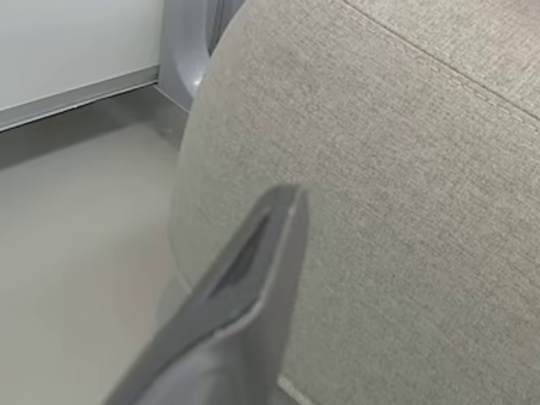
What's farther from the viewpoint: the surface at (132, 296) or the surface at (307, 156)?
=> surface at (132, 296)
Find the depth of the surface at (422, 66). Use inches. Roughly is fine. Leave out the unit.
=> 12
Work out how far the surface at (518, 149) is from the camera's viewpoint. Use inches. Roughly is fine. Leave out the unit.
=> 11
For this photo, is the surface at (89, 139) or the surface at (533, 237) closer to the camera?
=> surface at (533, 237)
Tell me the distance from the camera to the surface at (143, 292). Use inches. Roughly is fine. Leave out the unit.
=> 23
